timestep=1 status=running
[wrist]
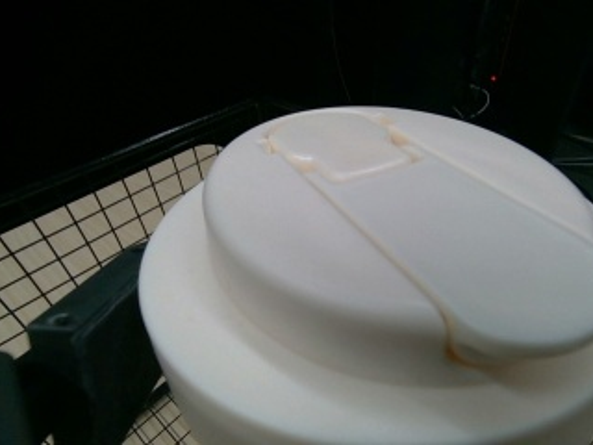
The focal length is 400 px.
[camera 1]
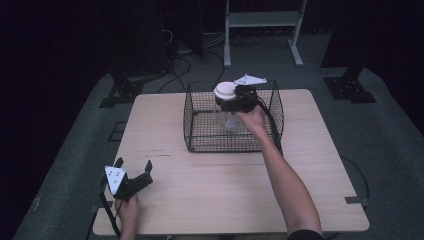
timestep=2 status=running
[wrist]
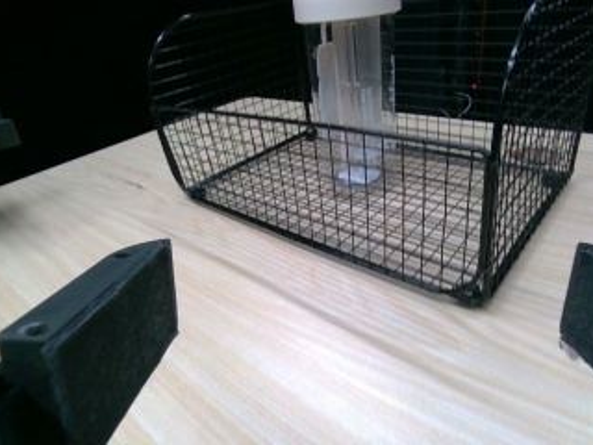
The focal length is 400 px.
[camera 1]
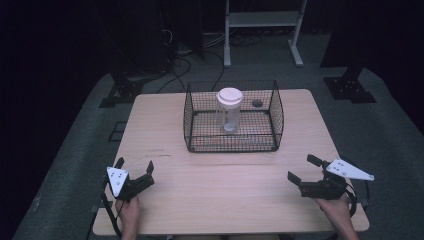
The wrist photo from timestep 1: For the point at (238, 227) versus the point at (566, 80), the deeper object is the point at (566, 80).
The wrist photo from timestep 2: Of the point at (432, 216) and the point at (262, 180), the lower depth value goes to the point at (432, 216).
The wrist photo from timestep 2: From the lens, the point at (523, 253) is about 27.7 cm away.
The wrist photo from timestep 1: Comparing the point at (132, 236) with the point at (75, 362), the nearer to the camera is the point at (75, 362).
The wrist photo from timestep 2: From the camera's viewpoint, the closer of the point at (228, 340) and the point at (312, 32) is the point at (228, 340).
